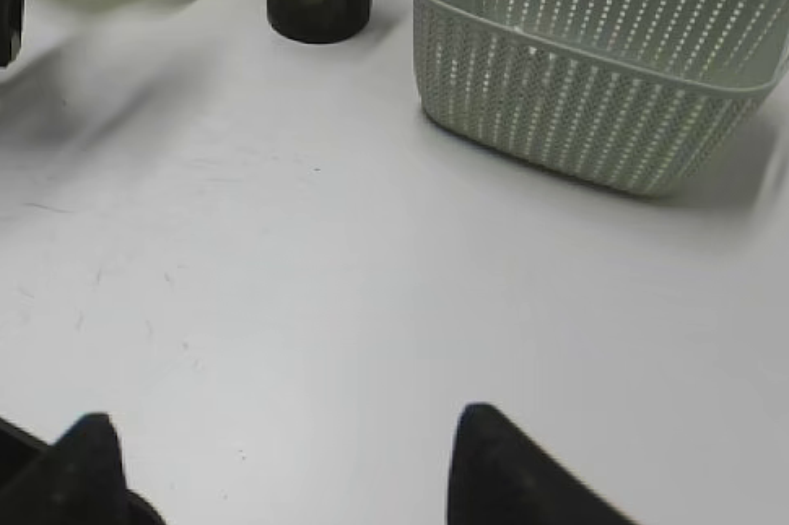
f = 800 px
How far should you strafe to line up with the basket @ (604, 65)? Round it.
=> 17 cm to the right
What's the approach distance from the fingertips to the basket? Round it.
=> 32 cm
